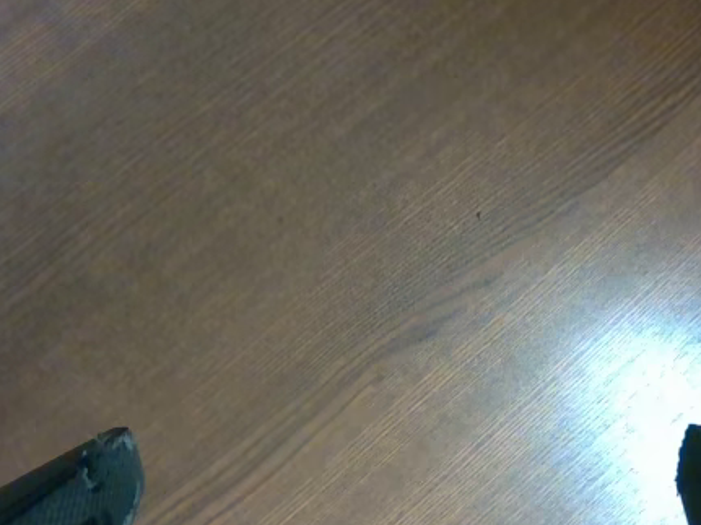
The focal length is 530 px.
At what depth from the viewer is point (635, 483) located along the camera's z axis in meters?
0.33

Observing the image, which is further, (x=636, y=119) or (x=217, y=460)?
(x=636, y=119)

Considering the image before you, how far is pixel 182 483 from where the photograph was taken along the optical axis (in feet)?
1.06

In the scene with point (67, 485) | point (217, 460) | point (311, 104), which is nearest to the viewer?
point (67, 485)

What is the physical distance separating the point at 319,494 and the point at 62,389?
165mm

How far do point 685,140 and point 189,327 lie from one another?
1.167 ft

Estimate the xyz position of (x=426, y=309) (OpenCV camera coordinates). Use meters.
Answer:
(0.050, 0.030, 0.335)

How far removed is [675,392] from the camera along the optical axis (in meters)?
0.34

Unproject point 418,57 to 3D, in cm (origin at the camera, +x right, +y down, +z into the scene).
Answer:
(4.6, -13.7, 35.0)

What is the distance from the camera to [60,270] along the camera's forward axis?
1.087 ft

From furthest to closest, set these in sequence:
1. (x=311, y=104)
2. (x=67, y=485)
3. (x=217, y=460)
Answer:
(x=311, y=104), (x=217, y=460), (x=67, y=485)

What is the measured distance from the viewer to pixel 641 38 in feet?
1.17

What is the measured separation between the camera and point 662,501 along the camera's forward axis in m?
0.33

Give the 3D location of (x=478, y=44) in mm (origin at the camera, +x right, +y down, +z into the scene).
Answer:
(88, -148, 352)

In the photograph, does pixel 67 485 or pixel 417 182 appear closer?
pixel 67 485

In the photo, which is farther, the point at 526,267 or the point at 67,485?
the point at 526,267

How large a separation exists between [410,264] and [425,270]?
0.01 meters

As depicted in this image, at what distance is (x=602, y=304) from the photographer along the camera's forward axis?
0.34 metres

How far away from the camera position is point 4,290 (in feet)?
1.08

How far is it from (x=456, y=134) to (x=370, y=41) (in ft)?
0.28

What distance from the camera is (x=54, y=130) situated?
0.34 m

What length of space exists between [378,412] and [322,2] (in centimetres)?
26.9

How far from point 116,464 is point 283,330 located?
9.45 inches
